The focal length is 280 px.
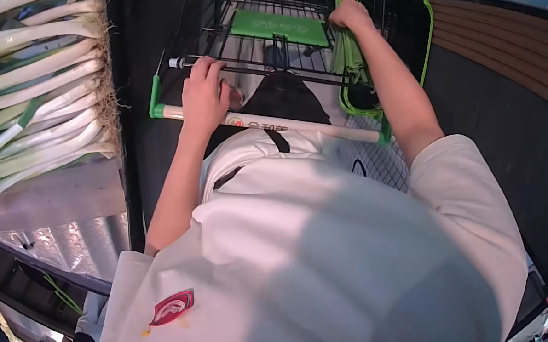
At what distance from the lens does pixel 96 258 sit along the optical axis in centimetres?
80.8

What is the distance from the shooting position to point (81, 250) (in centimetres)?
76.4

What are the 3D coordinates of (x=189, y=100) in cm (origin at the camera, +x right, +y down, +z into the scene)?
(-15.8, -13.2, 50.5)

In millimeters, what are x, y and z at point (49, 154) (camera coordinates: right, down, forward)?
(-501, -20, 488)

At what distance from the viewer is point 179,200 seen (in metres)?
0.482

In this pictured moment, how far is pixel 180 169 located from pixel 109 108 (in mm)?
231

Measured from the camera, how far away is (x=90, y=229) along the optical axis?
29.20 inches

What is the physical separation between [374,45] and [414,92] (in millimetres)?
111

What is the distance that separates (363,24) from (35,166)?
2.520 feet

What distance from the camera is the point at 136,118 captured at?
0.639m

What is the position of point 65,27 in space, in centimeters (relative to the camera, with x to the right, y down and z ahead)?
(-40.0, -26.6, 38.0)

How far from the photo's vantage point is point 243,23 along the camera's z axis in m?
0.690

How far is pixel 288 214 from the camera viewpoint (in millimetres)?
319

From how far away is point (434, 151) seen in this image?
33.2cm

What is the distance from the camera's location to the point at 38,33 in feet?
1.175

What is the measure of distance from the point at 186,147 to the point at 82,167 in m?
0.360
